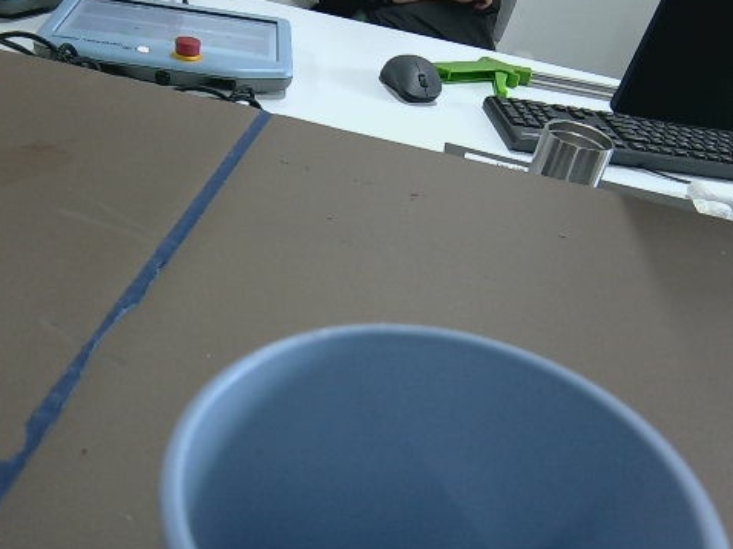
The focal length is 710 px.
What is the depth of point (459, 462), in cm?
15.0
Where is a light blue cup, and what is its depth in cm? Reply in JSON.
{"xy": [381, 468], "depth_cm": 15.3}
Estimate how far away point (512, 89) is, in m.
1.015
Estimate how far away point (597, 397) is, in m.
0.134
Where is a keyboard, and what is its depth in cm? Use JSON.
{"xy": [647, 143], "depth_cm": 87.7}
